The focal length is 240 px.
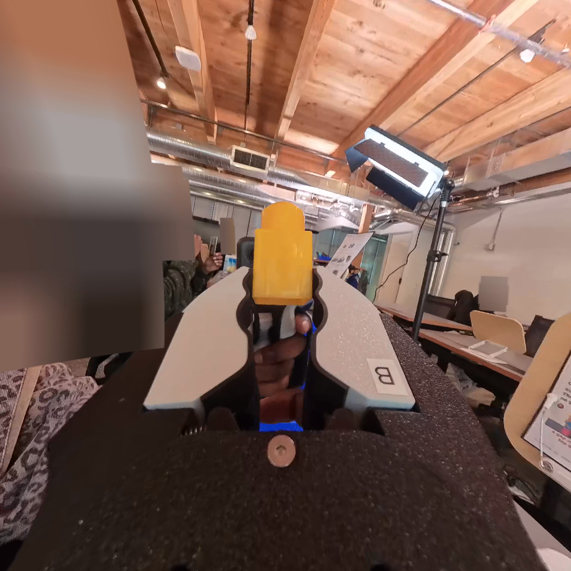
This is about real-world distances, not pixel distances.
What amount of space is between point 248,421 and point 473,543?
151 mm

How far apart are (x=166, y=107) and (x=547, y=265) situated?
252.07 inches

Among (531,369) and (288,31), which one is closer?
(531,369)

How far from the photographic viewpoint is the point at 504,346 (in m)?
1.615

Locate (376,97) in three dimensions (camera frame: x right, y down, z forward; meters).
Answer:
(1.231, -2.541, 3.246)

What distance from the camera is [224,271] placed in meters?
1.824

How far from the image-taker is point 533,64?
93.86 inches

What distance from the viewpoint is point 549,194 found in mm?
3739

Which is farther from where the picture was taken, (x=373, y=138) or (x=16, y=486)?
(x=373, y=138)

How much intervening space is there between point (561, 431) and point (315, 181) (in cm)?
504.4

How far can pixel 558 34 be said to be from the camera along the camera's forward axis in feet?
6.844

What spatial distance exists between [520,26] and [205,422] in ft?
12.081

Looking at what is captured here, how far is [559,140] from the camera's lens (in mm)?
2446

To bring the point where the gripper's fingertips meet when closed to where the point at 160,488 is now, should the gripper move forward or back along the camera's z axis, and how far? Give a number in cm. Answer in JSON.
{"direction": "back", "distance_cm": 10.0}

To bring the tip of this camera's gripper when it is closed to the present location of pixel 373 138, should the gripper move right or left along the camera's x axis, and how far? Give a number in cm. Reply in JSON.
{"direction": "right", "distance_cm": 27.6}

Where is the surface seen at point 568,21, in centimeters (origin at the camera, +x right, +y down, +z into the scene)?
(234.6, -218.6, 198.6)

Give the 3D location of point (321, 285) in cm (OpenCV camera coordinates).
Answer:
(1.6, 0.0, 11.0)

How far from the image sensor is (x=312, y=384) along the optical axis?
7.7 centimetres

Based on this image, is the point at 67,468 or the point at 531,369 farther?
the point at 531,369

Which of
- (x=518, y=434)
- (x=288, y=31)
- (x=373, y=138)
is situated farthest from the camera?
(x=288, y=31)

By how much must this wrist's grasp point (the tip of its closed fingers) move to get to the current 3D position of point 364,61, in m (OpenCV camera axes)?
(0.904, -2.543, 2.584)

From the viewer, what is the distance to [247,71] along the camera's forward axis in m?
3.078

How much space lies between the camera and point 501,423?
1.969 meters

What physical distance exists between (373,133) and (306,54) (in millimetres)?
2413

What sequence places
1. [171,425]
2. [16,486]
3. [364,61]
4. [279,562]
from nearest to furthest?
[279,562], [171,425], [16,486], [364,61]

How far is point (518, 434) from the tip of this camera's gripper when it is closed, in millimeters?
460

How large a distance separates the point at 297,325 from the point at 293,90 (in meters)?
3.552
